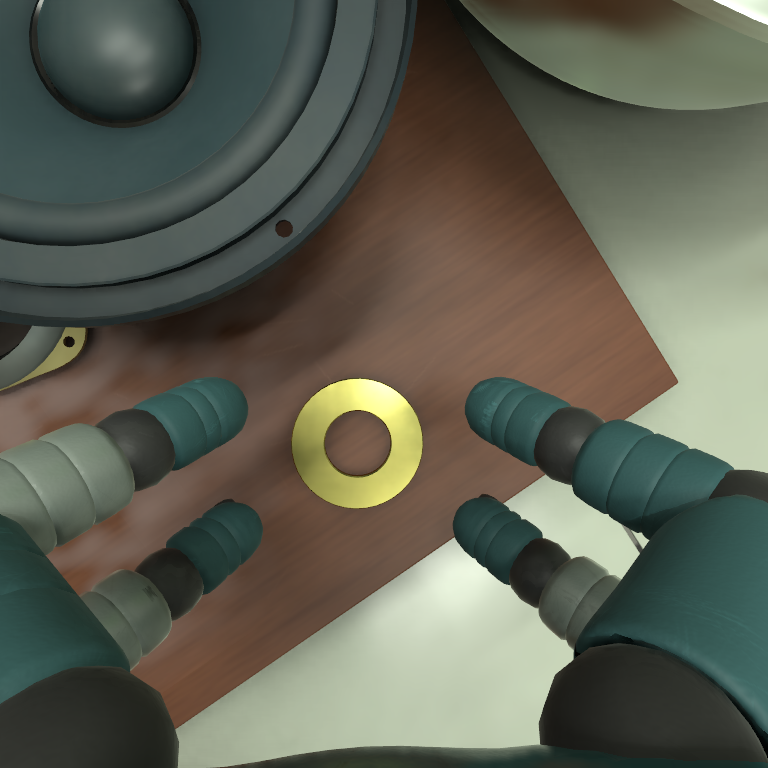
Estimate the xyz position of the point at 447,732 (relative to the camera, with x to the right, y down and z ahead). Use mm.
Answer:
(28, 153, 193)

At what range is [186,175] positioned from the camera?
0.096 meters

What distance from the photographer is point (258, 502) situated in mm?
168

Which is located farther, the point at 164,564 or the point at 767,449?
the point at 767,449

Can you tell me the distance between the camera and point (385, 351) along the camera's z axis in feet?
0.553

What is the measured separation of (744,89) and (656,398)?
0.113 m

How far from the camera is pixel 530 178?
0.555 feet

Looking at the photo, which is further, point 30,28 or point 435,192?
point 435,192

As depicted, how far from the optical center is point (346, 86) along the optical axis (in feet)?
0.320

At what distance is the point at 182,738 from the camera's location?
186 millimetres

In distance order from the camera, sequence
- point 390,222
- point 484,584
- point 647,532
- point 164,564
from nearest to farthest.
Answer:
1. point 647,532
2. point 164,564
3. point 390,222
4. point 484,584

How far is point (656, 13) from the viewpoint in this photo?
0.103 m

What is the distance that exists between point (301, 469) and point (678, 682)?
0.138 metres

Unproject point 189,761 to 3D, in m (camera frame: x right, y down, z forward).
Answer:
(-0.082, 0.160, 0.187)

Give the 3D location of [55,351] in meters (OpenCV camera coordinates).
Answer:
(-0.117, -0.012, 0.157)

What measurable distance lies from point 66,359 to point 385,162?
0.447 feet

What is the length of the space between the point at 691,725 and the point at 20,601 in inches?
2.55

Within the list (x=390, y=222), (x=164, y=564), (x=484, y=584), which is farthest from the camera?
(x=484, y=584)

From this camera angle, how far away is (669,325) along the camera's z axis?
0.629ft

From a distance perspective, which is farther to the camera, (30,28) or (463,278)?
(463,278)

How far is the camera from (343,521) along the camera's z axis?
0.170m

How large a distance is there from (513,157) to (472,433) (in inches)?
4.21

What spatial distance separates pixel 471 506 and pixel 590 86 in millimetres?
152
